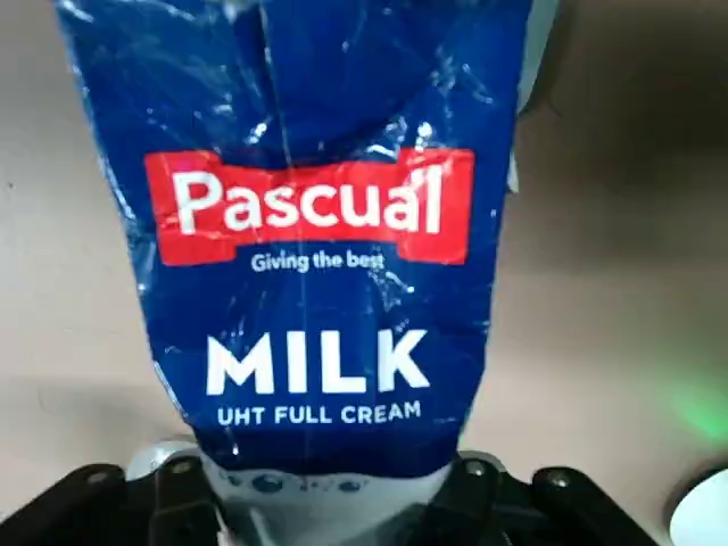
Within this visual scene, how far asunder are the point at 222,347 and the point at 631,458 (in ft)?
1.709

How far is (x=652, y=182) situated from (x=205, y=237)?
1.255 feet

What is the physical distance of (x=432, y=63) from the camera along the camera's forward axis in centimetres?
6.5

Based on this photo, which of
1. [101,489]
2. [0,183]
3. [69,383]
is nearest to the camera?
[101,489]

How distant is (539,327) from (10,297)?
1.430 ft

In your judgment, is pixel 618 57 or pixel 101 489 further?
pixel 618 57

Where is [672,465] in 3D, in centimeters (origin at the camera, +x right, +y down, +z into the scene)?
(32.8, 20.0, 46.8)

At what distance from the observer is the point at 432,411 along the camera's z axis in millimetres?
81

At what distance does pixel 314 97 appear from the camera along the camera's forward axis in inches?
2.53

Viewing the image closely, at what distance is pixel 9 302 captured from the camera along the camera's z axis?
1.129 ft

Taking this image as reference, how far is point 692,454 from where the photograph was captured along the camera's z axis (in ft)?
1.520

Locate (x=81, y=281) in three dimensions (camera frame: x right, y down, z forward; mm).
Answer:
(-223, 2, 342)

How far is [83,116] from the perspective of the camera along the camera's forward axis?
0.299 m

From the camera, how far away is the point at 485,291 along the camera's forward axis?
77 millimetres

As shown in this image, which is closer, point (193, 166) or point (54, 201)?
point (193, 166)

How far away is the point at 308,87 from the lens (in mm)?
64

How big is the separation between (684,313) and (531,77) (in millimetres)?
260

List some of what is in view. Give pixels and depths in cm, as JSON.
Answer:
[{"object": "milk carton", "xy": [313, 300], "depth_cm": 7.2}]
